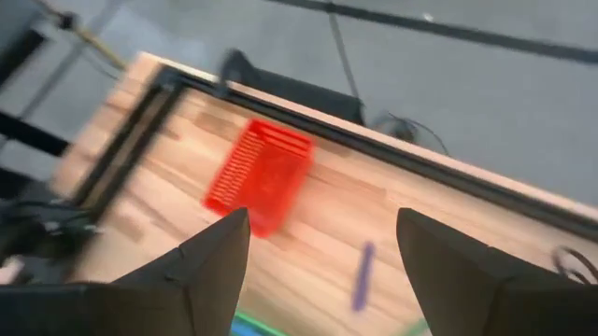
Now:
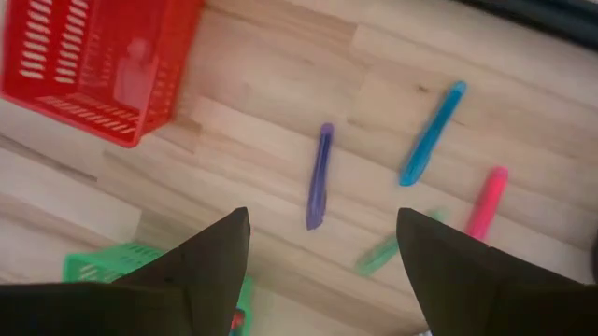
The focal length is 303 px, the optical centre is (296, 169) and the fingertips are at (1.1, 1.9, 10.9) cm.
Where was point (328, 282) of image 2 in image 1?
out of view
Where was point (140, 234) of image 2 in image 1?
[240, 304]
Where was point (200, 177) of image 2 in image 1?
[288, 269]
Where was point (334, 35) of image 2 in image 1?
[373, 194]
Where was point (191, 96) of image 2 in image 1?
[292, 220]
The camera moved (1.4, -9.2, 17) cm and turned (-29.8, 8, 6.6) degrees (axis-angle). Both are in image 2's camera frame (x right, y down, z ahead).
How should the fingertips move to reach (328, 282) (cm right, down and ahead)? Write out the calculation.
Same point in image 1: out of view, so can't triangulate
Depth ≈ 26.7 cm
Right of the camera = (x − centre x) × depth / focal length = (328 − 296) × 26.7 / 303 = 2.8 cm
Down from the camera = (y − centre y) × depth / focal length = (282 − 169) × 26.7 / 303 = 10.0 cm
Offset = (right, down, depth) − fingertips = (2.8, 10.0, 26.7) − (1.1, 1.9, 10.9) = (1.7, 8.1, 15.8) cm
Between the fingers? no
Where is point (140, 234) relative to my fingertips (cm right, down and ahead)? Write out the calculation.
Same point in image 1: (240, 304)
Lens distortion: small
Corrected for the turn = (240, 304) rotated by (29.8, -8, -6.6) degrees = (207, 147)
Parallax in y = 147 − 234 = -87 px
Pixels from centre = 147 − 169 = -22 px
Depth = (focal length × move down − pixels from centre × move ahead) / parallax = (303 × (-9.2) − (-22) × 17) / (-87) = (-2787.6 − (-374)) / (-87) = -2413.6 / (-87) = 27.7 cm
Right of the camera = (x − centre x) × depth / focal length = (140 − 296) × 27.7 / 303 = -14.3 cm
Down from the camera = (y − centre y) × depth / focal length = (234 − 169) × 27.7 / 303 = 5.9 cm
Offset = (right, down, depth) − fingertips = (-14.3, 5.9, 27.7) − (1.1, 1.9, 10.9) = (-15.4, 4.0, 16.8) cm
Between the fingers? no
